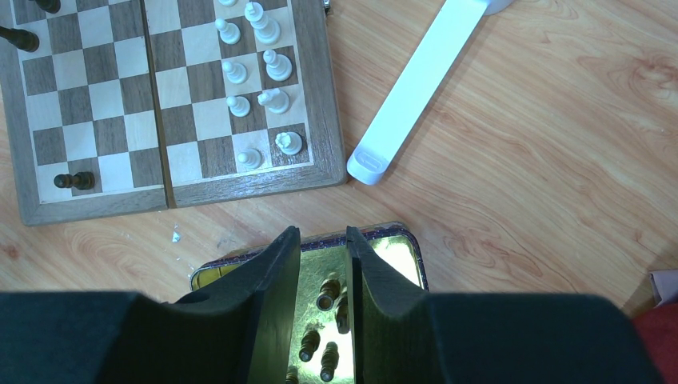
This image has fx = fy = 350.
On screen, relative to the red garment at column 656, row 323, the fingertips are higher.
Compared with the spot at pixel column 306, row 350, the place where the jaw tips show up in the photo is higher.
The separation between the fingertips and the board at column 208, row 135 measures 7 inches.
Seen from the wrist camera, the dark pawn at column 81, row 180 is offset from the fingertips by 8 inches left.
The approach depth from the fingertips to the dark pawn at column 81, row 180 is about 4 inches.
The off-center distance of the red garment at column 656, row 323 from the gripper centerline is 9 inches right.
